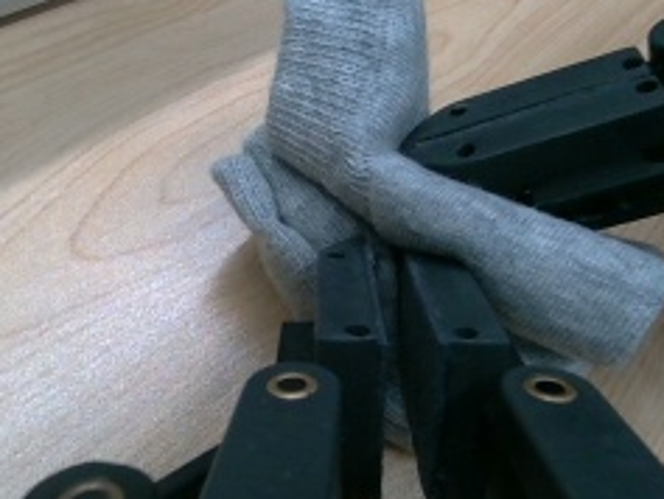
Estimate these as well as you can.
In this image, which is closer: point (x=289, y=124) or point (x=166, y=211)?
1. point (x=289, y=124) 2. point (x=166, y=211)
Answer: 1
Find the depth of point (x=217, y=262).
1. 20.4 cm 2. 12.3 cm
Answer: 2
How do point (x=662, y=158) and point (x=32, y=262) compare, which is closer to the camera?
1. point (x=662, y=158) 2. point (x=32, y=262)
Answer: 1
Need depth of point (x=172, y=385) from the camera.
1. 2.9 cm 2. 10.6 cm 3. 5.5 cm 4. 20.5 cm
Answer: 2
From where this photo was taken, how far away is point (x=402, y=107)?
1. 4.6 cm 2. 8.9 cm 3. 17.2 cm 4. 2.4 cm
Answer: 2
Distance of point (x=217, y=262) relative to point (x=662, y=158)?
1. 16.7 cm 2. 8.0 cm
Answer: 2
